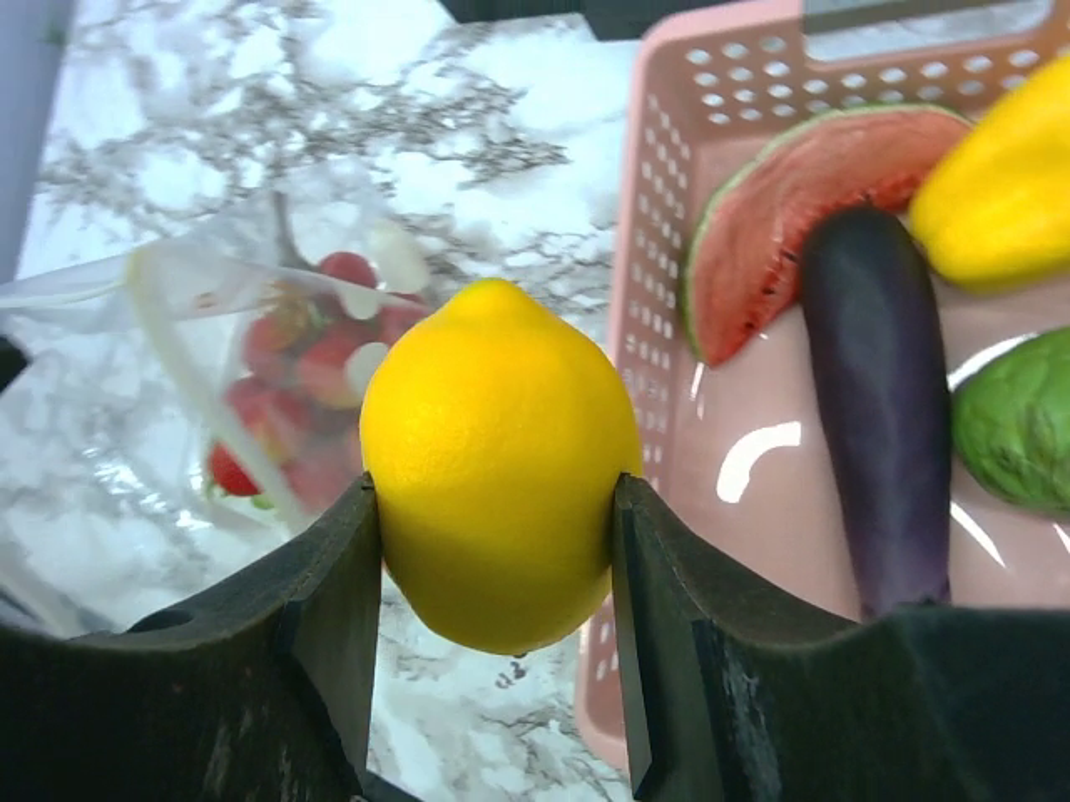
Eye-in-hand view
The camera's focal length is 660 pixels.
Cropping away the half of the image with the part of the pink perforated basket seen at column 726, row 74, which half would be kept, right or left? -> left
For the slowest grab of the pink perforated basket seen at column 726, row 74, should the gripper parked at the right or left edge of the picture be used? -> left
